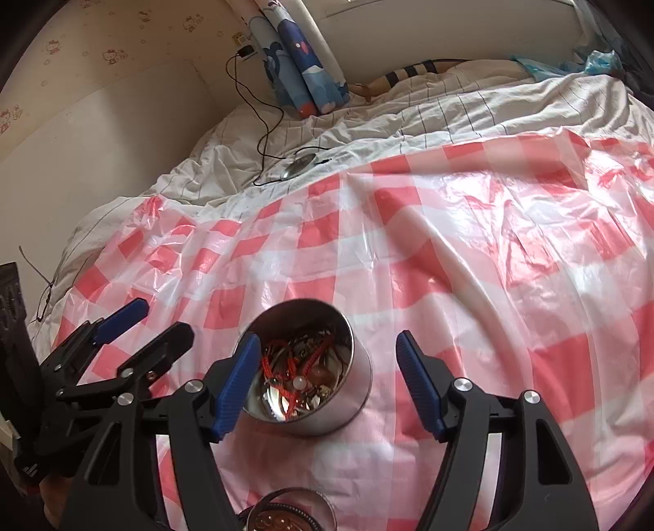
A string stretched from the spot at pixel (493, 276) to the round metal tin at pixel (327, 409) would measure 16 centimetres.
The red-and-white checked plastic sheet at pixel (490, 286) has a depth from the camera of 16 centimetres.
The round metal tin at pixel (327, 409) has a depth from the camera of 13 centimetres.
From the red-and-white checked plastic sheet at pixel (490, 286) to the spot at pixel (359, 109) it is 72 centimetres.
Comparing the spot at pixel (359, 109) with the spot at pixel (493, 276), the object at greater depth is the spot at pixel (359, 109).
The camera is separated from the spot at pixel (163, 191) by 50 centimetres.
